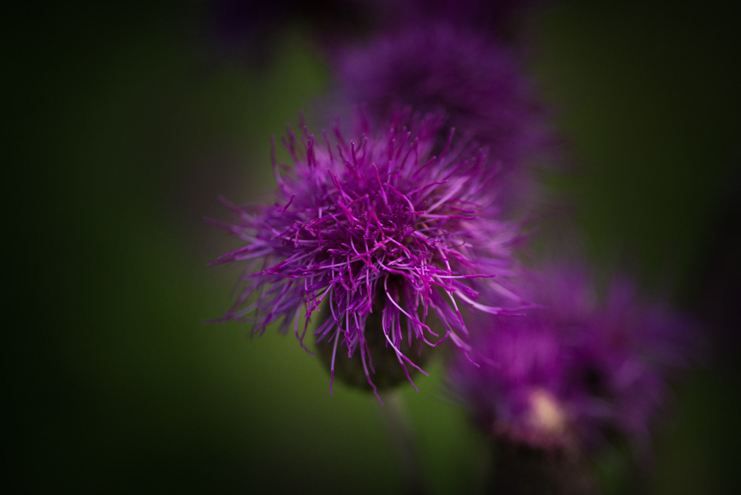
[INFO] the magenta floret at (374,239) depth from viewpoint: 5 centimetres
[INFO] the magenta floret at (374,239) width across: 3 centimetres
